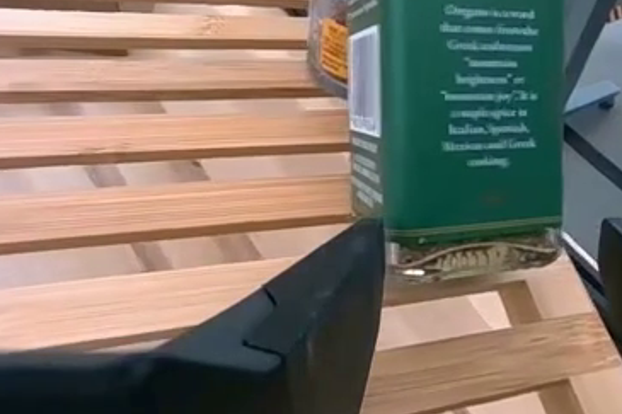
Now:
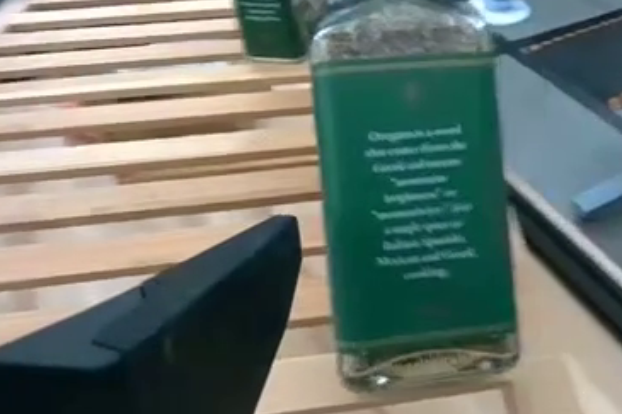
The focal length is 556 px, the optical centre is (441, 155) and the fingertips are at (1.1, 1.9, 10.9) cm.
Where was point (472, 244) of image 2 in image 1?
[533, 135]
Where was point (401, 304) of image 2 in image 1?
[461, 192]
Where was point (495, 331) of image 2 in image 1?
[544, 225]
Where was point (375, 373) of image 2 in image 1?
[419, 266]
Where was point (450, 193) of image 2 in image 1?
[518, 80]
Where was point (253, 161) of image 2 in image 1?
[205, 49]
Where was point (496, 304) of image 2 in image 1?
[548, 197]
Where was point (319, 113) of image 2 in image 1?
out of view
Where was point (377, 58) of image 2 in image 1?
out of view
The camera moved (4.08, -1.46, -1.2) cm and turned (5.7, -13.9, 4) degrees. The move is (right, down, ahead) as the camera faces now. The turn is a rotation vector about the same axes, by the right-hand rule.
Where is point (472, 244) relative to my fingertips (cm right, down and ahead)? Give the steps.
Same point in image 1: (533, 135)
Lens distortion: small
Without the rotation = (533, 135) rotated by (-5.7, 13.9, -4) degrees = (681, 179)
Disparity in x = 681 - 472 = 209 px
Pixels from centre = 681 - 441 = 240 px
Depth = (focal length × move right - pixels from centre × move ahead) / disparity = (556 × 4.08 - 240 × (-1.2)) / 209 = (2268.48 - (-288)) / 209 = 2556.48 / 209 = 12.2 cm
Right of the camera = (x - centre x) × depth / focal length = (472 - 441) × 12.2 / 556 = 0.7 cm
Down from the camera = (y - centre y) × depth / focal length = (244 - 155) × 12.2 / 556 = 2.0 cm
Offset = (right, down, depth) - fingertips = (0.7, 2.0, 12.2) - (1.1, 1.9, 10.9) = (-0.4, 0.1, 1.3) cm
Would the fingertips close on that exact spot? maybe
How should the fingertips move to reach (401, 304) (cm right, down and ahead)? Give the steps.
Same point in image 1: (461, 192)
Lens distortion: small
Without the rotation = (461, 192) rotated by (-5.7, 13.9, -4) degrees = (606, 245)
Disparity in x = 606 - 401 = 205 px
Pixels from centre = 606 - 441 = 165 px
Depth = (focal length × move right - pixels from centre × move ahead) / disparity = (556 × 4.08 - 165 × (-1.2)) / 205 = (2268.48 - (-198)) / 205 = 2466.48 / 205 = 12.0 cm
Right of the camera = (x - centre x) × depth / focal length = (401 - 441) × 12.0 / 556 = -0.9 cm
Down from the camera = (y - centre y) × depth / focal length = (304 - 155) × 12.0 / 556 = 3.2 cm
Offset = (right, down, depth) - fingertips = (-0.9, 3.2, 12.0) - (1.1, 1.9, 10.9) = (-2.0, 1.3, 1.1) cm
Would the fingertips close on that exact spot? maybe
